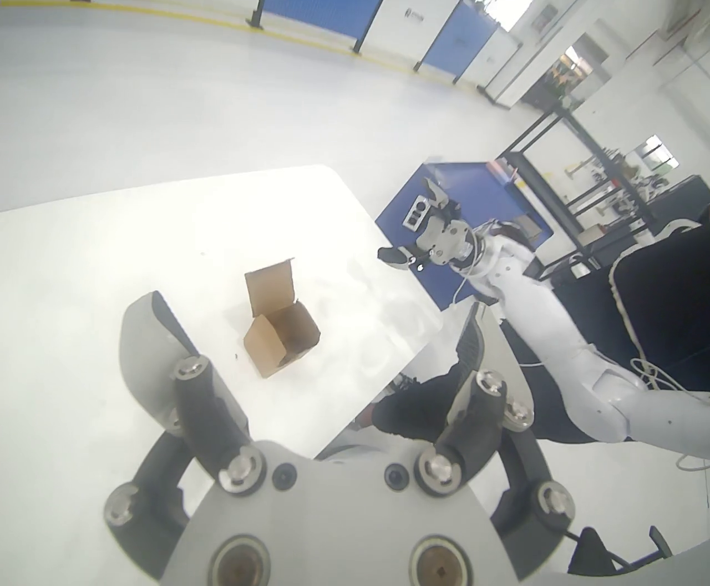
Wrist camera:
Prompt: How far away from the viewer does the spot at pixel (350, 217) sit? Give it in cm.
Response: approximately 75.0 centimeters

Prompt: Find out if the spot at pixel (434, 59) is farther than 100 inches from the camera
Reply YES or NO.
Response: YES

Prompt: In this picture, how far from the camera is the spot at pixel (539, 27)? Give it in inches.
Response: approximately 158.0 inches

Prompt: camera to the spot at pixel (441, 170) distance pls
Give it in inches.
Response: approximately 32.4 inches

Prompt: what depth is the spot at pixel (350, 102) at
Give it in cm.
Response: approximately 260.3 centimeters

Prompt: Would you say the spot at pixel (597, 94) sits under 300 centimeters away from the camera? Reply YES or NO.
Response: NO

